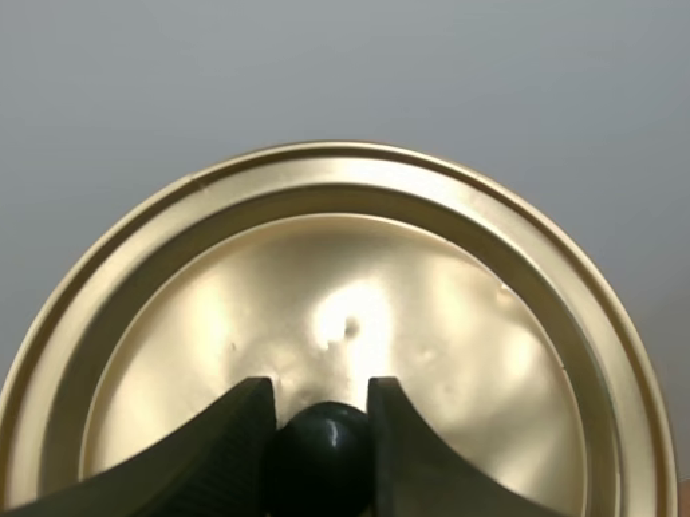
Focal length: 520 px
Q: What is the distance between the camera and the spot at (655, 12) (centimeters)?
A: 36.0
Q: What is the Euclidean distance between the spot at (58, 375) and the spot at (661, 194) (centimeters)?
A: 45.4
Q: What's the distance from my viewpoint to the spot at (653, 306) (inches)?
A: 18.8
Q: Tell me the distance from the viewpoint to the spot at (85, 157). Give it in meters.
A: 0.398
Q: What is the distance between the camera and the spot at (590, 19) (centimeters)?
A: 36.0
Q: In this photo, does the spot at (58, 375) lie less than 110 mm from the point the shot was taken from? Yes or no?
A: no
